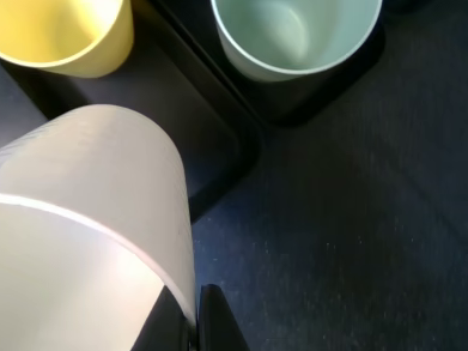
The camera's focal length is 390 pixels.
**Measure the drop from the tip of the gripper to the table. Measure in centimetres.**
approx. 15.8 cm

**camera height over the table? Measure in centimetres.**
approx. 25.4 cm

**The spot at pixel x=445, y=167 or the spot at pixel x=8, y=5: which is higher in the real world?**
the spot at pixel x=8, y=5

